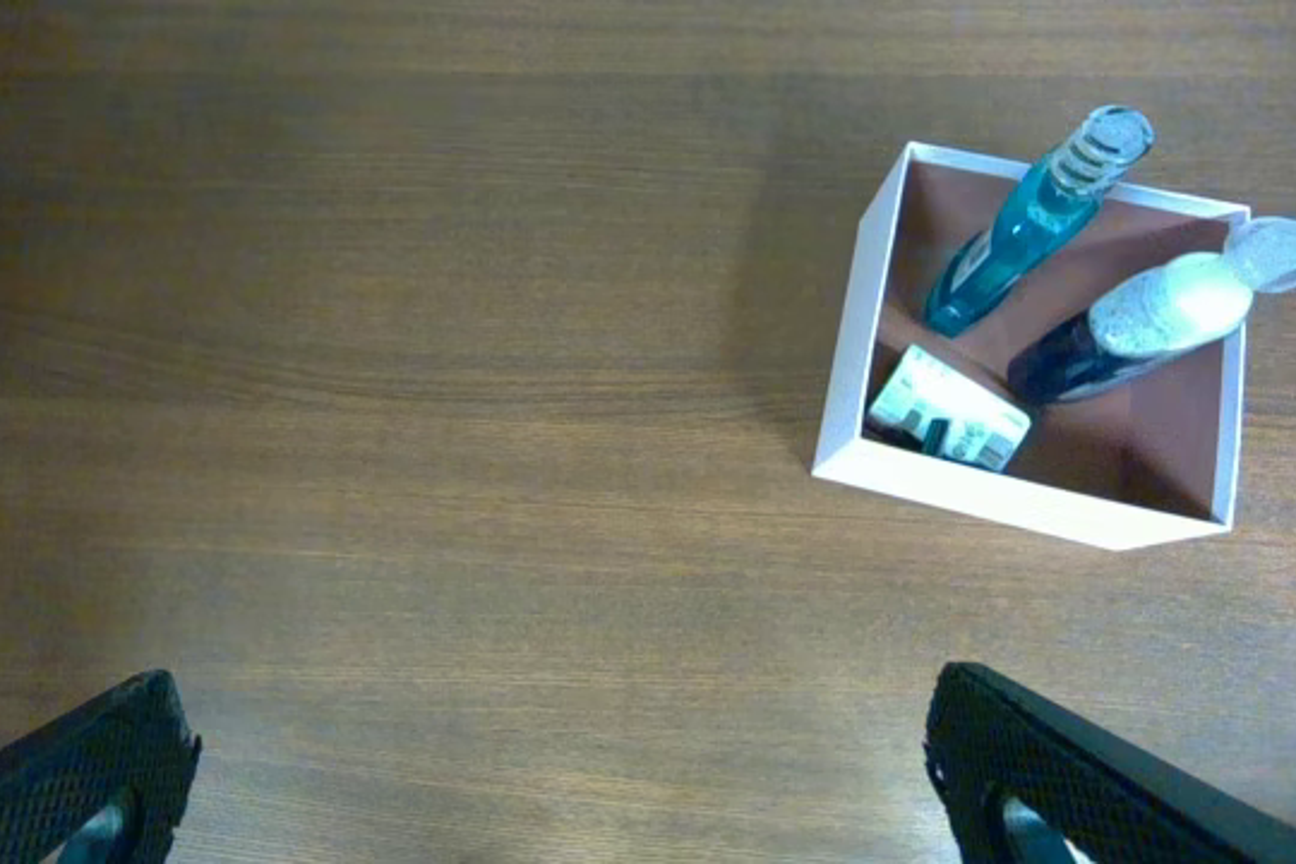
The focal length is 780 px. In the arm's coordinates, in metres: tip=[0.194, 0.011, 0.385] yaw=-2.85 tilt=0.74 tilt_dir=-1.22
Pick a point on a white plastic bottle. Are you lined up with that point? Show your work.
White plastic bottle: at (1177, 308)
Spot straight below the gripper: (600, 671)
Offset right in the picture ~ 0.295 m
Offset up in the picture ~ 0.180 m
Picture right, in the arm's axes = (cos(yaw), sin(yaw)) = (cos(-2.85), sin(-2.85)) = (-0.958, -0.287)
Picture up, in the arm's axes = (-sin(yaw), cos(yaw)) = (0.287, -0.958)
Move = offset right * picture right + offset up * picture up = 0.295 * (-0.958, -0.287) + 0.180 * (0.287, -0.958) = (-0.231, -0.257) m
New position = tip + move = (0.194, 0.011) + (-0.231, -0.257) = (-0.037, -0.246) m
Distance to move = sqrt((-0.231)**2 + (-0.257)**2) = 0.346 m
Lined up (within 0.02 m)? 0.346 >= 0.02, so no
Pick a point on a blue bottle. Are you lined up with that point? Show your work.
Blue bottle: at (1050, 207)
Spot straight below the gripper: (600, 671)
Offset right in the picture ~ 0.233 m
Offset up in the picture ~ 0.232 m
Picture right, in the arm's axes = (cos(yaw), sin(yaw)) = (cos(-2.85), sin(-2.85)) = (-0.958, -0.287)
Picture up, in the arm's axes = (-sin(yaw), cos(yaw)) = (0.287, -0.958)
Move = offset right * picture right + offset up * picture up = 0.233 * (-0.958, -0.287) + 0.232 * (0.287, -0.958) = (-0.157, -0.289) m
New position = tip + move = (0.194, 0.011) + (-0.157, -0.289) = (0.037, -0.278) m
Distance to move = sqrt((-0.157)**2 + (-0.289)**2) = 0.329 m
Lined up (within 0.02 m)? 0.329 >= 0.02, so no
